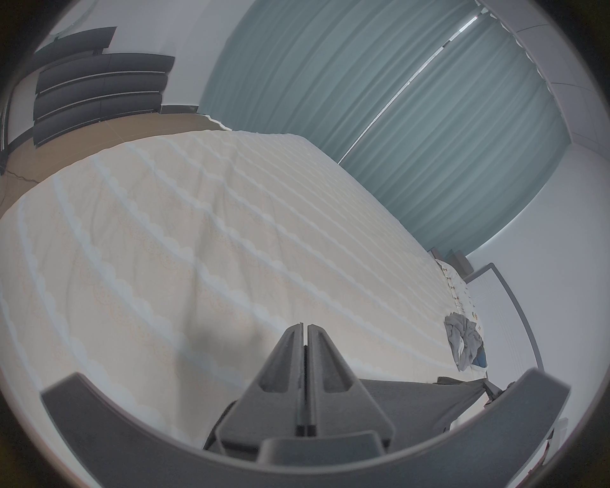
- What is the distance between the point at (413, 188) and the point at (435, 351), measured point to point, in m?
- Best guess: 1.36 m.
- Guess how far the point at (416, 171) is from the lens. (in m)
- Roughly 1.19 m.
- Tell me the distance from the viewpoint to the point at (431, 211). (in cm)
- That's 133 cm.
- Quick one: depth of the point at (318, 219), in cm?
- Around 40 cm.
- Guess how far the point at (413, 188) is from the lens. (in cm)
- Estimated at 128 cm.
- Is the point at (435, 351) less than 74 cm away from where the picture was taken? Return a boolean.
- True
